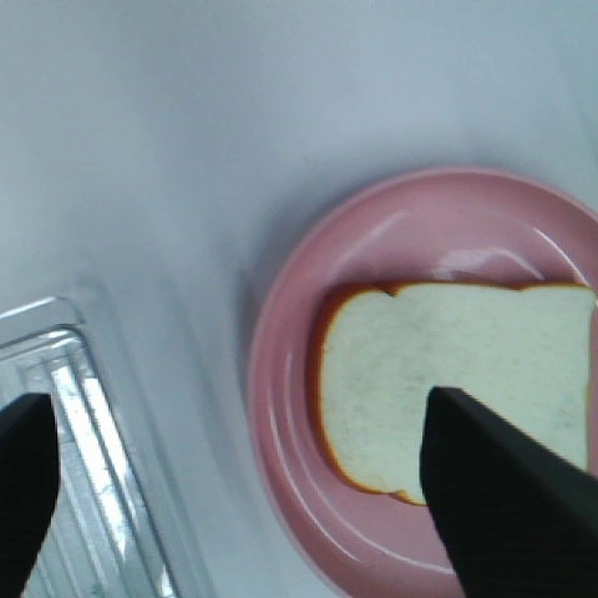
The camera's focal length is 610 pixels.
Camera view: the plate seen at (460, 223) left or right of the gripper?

Right for the plate seen at (460, 223).

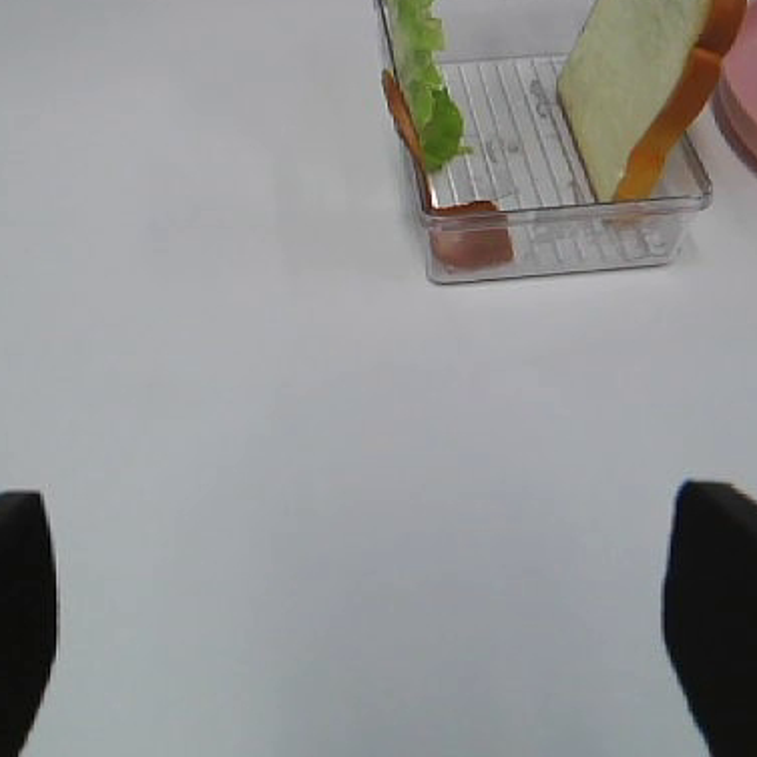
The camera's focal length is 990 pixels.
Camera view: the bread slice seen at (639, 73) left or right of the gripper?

Right for the bread slice seen at (639, 73).

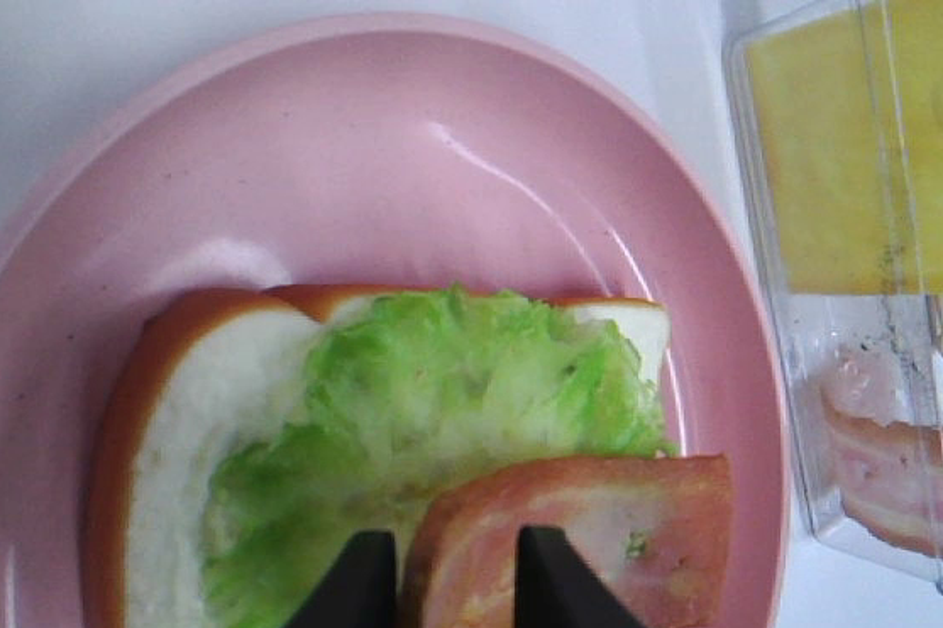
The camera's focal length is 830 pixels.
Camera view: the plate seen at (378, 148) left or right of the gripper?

Left for the plate seen at (378, 148).

